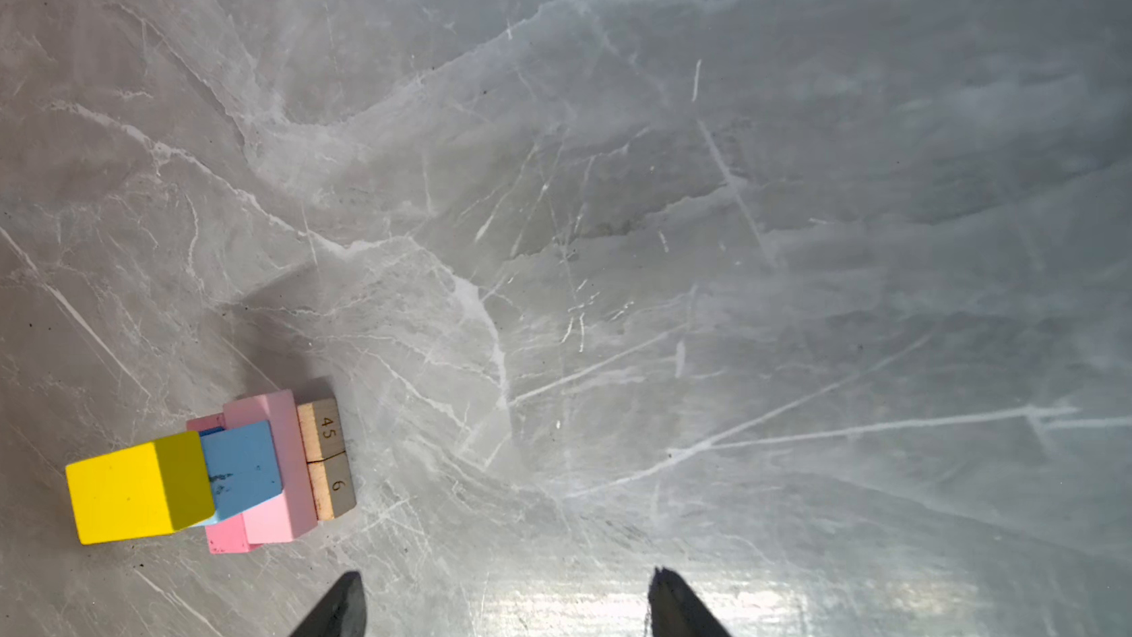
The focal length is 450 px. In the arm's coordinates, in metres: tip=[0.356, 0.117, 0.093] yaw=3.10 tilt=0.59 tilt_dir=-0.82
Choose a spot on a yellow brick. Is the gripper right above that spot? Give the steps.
Yellow brick: pixel (120, 494)
Going straight down, the gripper lands at: (597, 470)
Gap right in the image ≈ -0.151 m
Gap up in the image ≈ -0.005 m
Image right, in the arm's axes = (cos(yaw), sin(yaw)) = (cos(3.10), sin(3.10)) = (-0.999, 0.042)
Image up, in the arm's axes = (-sin(yaw), cos(yaw)) = (-0.042, -0.999)
Move = gap right × image right + gap up × image up = -0.151 × (-0.999, 0.042) + (-0.005) × (-0.042, -0.999) = (0.151, -0.001) m
Goal = tip + move = (0.356, 0.117) + (0.151, -0.001) = (0.507, 0.116) m
Distance to move = √(0.151² + (-0.001)²) = 0.151 m
Lined up (within 0.02 m)? 0.151 ≥ 0.02, so no
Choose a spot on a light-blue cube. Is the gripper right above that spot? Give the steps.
Light-blue cube: pixel (240, 465)
Going straight down, the gripper lands at: (597, 470)
Gap right in the image ≈ -0.129 m
Gap up in the image ≈ -0.001 m
Image right, in the arm's axes = (cos(yaw), sin(yaw)) = (cos(3.10), sin(3.10)) = (-0.999, 0.042)
Image up, in the arm's axes = (-sin(yaw), cos(yaw)) = (-0.042, -0.999)
Move = gap right × image right + gap up × image up = -0.129 × (-0.999, 0.042) + (-0.001) × (-0.042, -0.999) = (0.129, -0.004) m
Goal = tip + move = (0.356, 0.117) + (0.129, -0.004) = (0.485, 0.113) m
Distance to move = √(0.129² + (-0.004)²) = 0.129 m
Lined up (within 0.02 m)? 0.129 ≥ 0.02, so no
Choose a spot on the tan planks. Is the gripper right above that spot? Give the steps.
Tan planks: pixel (332, 466)
Going straight down, the gripper lands at: (597, 470)
Gap right in the image ≈ -0.120 m
Gap up in the image ≈ -0.012 m
Image right, in the arm's axes = (cos(yaw), sin(yaw)) = (cos(3.10), sin(3.10)) = (-0.999, 0.042)
Image up, in the arm's axes = (-sin(yaw), cos(yaw)) = (-0.042, -0.999)
Move = gap right × image right + gap up × image up = -0.120 × (-0.999, 0.042) + (-0.012) × (-0.042, -0.999) = (0.120, 0.007) m
Goal = tip + move = (0.356, 0.117) + (0.120, 0.007) = (0.476, 0.124) m
Distance to move = √(0.120² + 0.007²) = 0.120 m
Lined up (within 0.02 m)? 0.120 ≥ 0.02, so no
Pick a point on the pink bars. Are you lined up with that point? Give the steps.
Pink bars: pixel (297, 491)
Going straight down, the gripper lands at: (597, 470)
Gap right in the image ≈ -0.126 m
Gap up in the image ≈ -0.019 m
Image right, in the arm's axes = (cos(yaw), sin(yaw)) = (cos(3.10), sin(3.10)) = (-0.999, 0.042)
Image up, in the arm's axes = (-sin(yaw), cos(yaw)) = (-0.042, -0.999)
Move = gap right × image right + gap up × image up = -0.126 × (-0.999, 0.042) + (-0.019) × (-0.042, -0.999) = (0.127, 0.014) m
Goal = tip + move = (0.356, 0.117) + (0.127, 0.014) = (0.483, 0.131) m
Distance to move = √(0.127² + 0.014²) = 0.128 m
Lined up (within 0.02 m)? 0.128 ≥ 0.02, so no
